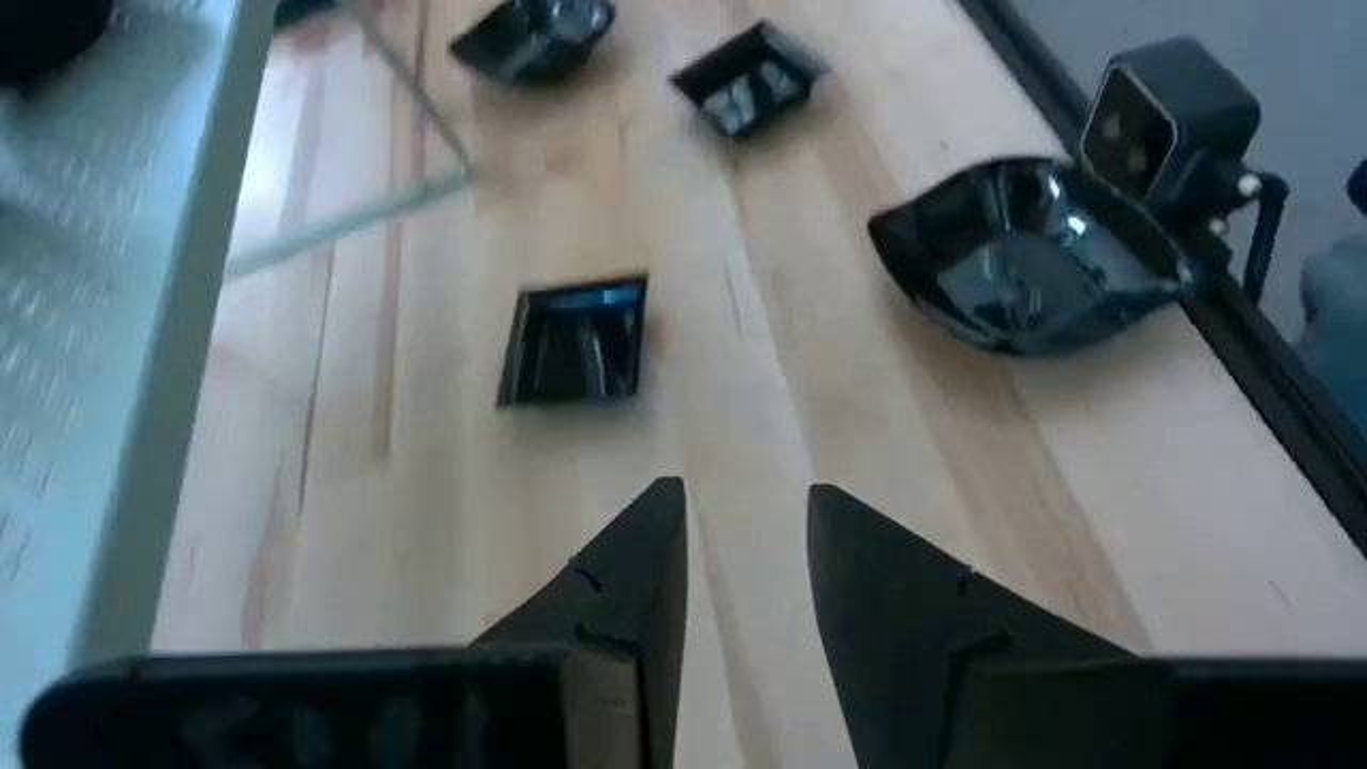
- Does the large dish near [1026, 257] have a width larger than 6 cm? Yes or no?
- yes
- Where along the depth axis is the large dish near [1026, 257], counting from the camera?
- ~25.2 cm
